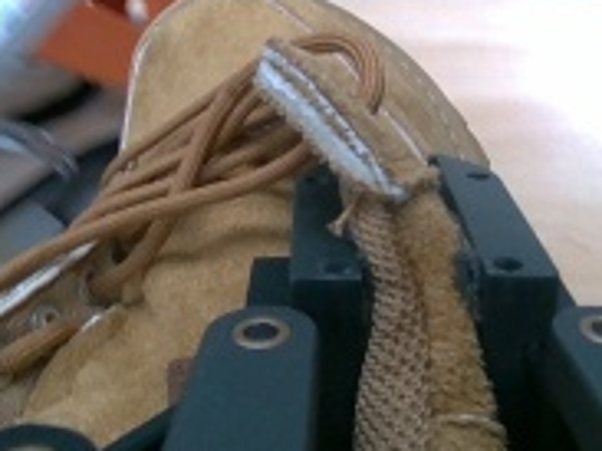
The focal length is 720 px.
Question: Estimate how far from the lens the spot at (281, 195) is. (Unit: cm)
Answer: 14.0 centimeters

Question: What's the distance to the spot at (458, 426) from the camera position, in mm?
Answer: 73 millimeters

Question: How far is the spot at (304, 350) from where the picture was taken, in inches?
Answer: 2.8 inches

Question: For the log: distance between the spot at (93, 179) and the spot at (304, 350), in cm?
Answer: 40.4 centimeters

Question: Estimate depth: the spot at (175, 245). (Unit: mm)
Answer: 150 millimeters

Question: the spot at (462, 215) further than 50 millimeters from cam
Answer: Yes

